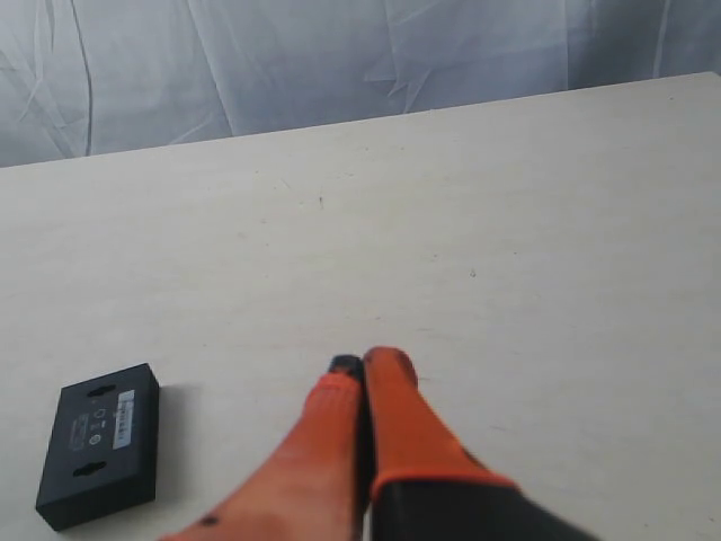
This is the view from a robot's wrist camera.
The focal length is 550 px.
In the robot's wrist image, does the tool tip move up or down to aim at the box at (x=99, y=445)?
Down.
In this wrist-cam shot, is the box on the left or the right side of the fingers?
Left.
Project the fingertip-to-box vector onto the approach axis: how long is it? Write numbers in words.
Fifteen centimetres.
